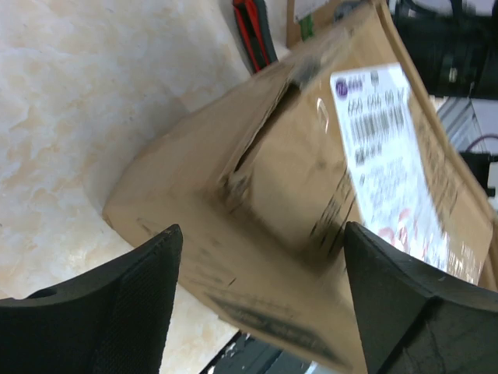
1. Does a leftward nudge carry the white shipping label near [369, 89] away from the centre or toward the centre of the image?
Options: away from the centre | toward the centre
toward the centre
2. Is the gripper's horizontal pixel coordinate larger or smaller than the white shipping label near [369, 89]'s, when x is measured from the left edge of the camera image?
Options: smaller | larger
smaller
